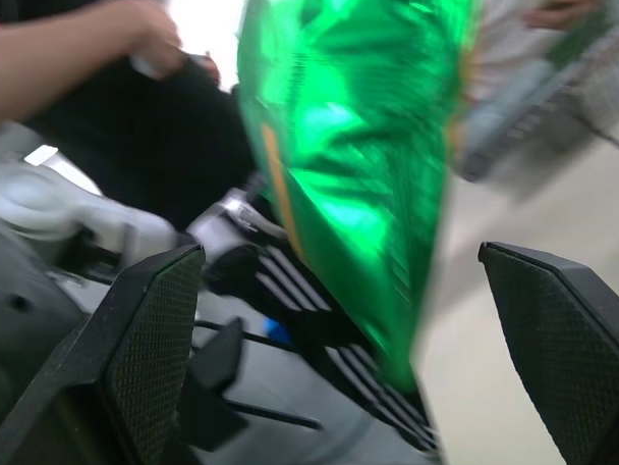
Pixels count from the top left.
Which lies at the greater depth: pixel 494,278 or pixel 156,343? pixel 494,278
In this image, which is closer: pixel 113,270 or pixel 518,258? pixel 518,258
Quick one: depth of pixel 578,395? 67 mm
